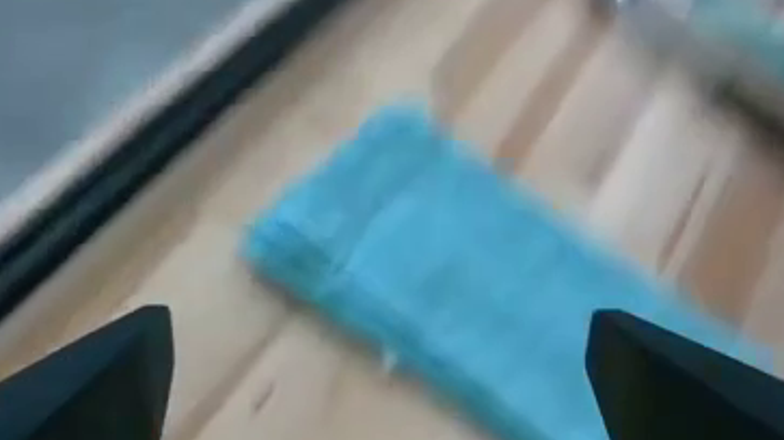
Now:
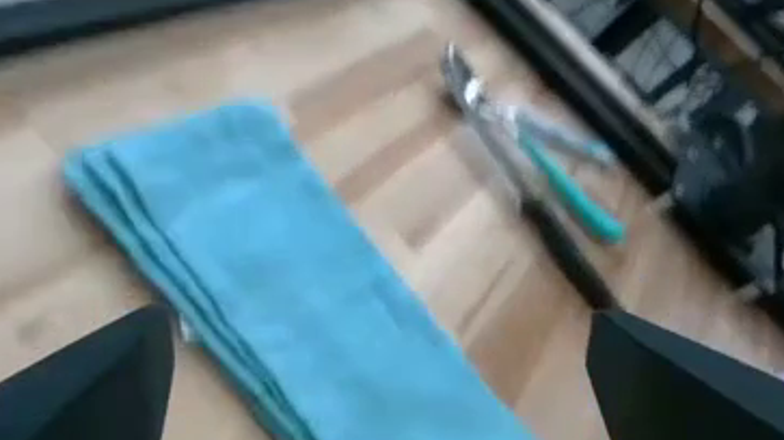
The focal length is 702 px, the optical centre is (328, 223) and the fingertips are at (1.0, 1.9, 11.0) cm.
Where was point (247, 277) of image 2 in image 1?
[431, 291]
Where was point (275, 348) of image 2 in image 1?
[473, 351]
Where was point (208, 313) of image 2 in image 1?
[404, 339]
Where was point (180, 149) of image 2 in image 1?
[339, 186]
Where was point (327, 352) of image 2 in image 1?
[522, 339]
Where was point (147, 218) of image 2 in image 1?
[328, 267]
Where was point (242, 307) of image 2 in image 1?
[433, 322]
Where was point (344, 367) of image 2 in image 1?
[542, 347]
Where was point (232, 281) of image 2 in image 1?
[417, 300]
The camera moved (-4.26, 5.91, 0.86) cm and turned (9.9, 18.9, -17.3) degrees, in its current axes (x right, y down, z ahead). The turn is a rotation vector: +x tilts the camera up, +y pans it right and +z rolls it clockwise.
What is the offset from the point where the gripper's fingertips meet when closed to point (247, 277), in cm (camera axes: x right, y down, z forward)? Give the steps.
In image 1: (431, 291)
Lens distortion: small
Corrected for the turn = (431, 291) rotated by (-9.9, -18.9, 17.3) degrees = (154, 411)
Parallax in y = 411 - 277 = 134 px
Pixels from centre = 411 - 223 = 188 px
Depth = (focal length * move down - pixels from centre * move ahead) / parallax = (702 * 5.91 - 188 * 0.86) / 134 = (4148.82 - 161.68) / 134 = 3987.14 / 134 = 29.8 cm
Right of the camera = (x - centre x) * depth / focal length = (247 - 328) * 29.8 / 702 = -3.4 cm
Down from the camera = (y - centre y) * depth / focal length = (277 - 223) * 29.8 / 702 = 2.3 cm
Offset = (right, down, depth) - fingertips = (-3.4, 2.3, 29.8) - (1.0, 1.9, 11.0) = (-4.4, 0.4, 18.8) cm
Between the fingers? no
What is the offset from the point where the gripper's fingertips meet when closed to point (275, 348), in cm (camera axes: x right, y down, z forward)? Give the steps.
In image 1: (473, 351)
Lens distortion: small
Corrected for the turn = (473, 351) rotated by (-9.9, -18.9, 17.3) degrees = (177, 484)
Parallax in y = 484 - 348 = 136 px
Pixels from centre = 484 - 223 = 261 px
Depth = (focal length * move down - pixels from centre * move ahead) / parallax = (702 * 5.91 - 261 * 0.86) / 136 = (4148.82 - 224.46) / 136 = 3924.36 / 136 = 28.9 cm
Right of the camera = (x - centre x) * depth / focal length = (275 - 328) * 28.9 / 702 = -2.2 cm
Down from the camera = (y - centre y) * depth / focal length = (348 - 223) * 28.9 / 702 = 5.1 cm
Offset = (right, down, depth) - fingertips = (-2.2, 5.1, 28.9) - (1.0, 1.9, 11.0) = (-3.2, 3.2, 17.9) cm
Between the fingers? no
